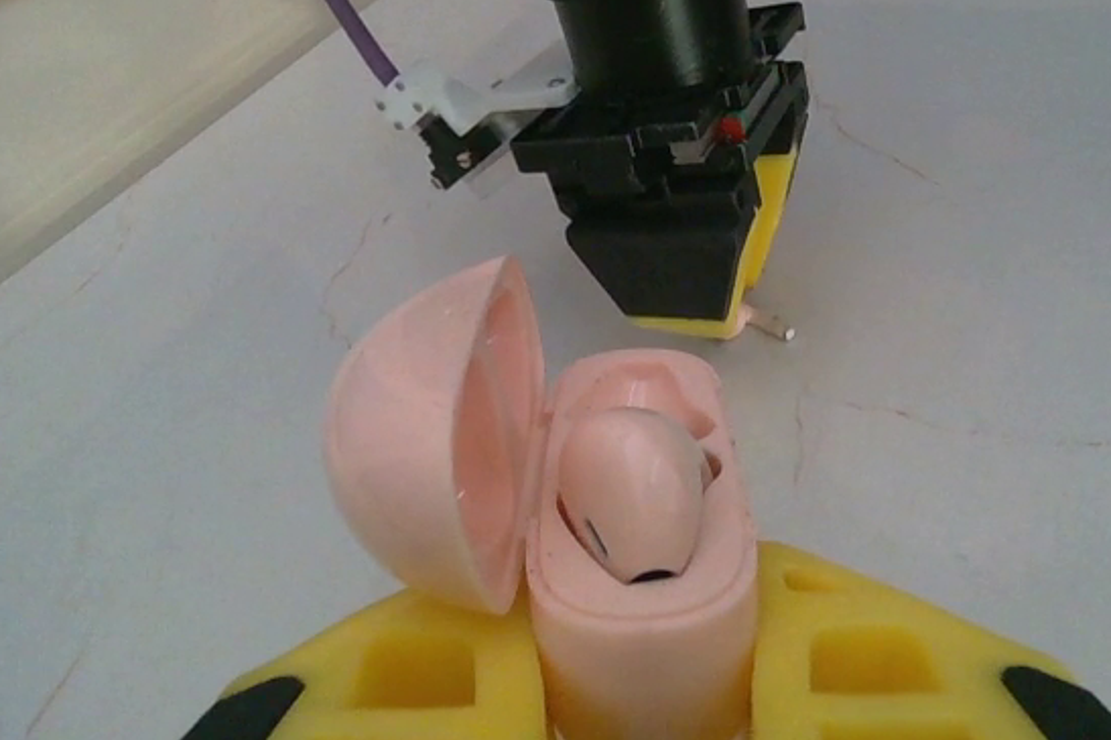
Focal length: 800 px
<question>I'm curious how wide the charging case is.</question>
<answer>0.045 m.</answer>
<question>i need the depth for the charging case</question>
<answer>0.061 m.</answer>
